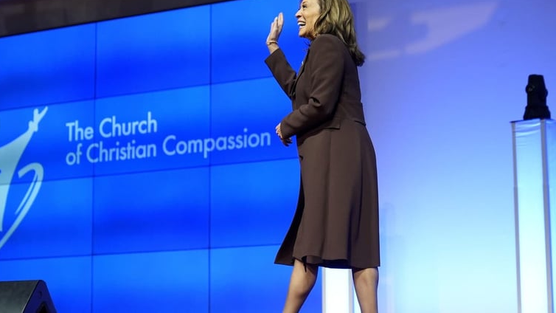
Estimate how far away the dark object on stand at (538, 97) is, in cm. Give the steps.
Endpoints: (536, 74), (536, 119)
True size ≈ 16.2 cm
Size in the image = 119 - 74 = 45 px
Focal length ≈ 1750 px
Distance = focal length * true size / size in the image = 1750 * 16.2 / 45 = 630.0 cm
